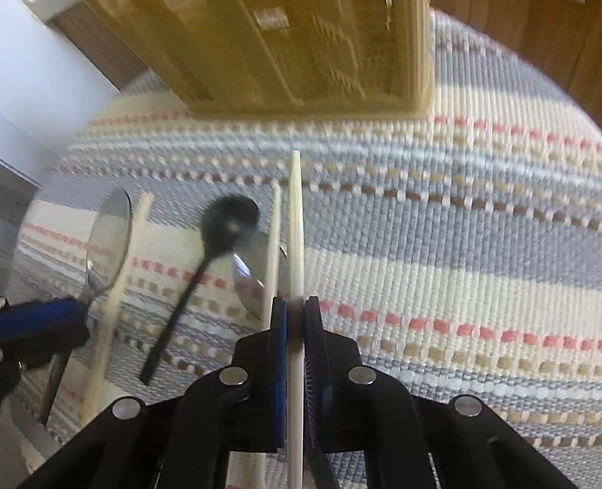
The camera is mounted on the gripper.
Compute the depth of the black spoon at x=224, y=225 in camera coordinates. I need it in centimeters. The black spoon at x=224, y=225 sits 21.8 cm from the camera.
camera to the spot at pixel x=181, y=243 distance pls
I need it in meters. From where the picture was taken, the spot at pixel x=181, y=243 is about 0.234 m away.
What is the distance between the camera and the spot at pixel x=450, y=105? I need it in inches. From the viewpoint of this photo, the spot at pixel x=450, y=105 is 8.0 in away.
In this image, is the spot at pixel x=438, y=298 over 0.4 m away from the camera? Nope.
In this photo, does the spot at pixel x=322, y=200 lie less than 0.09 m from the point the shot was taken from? Nope.
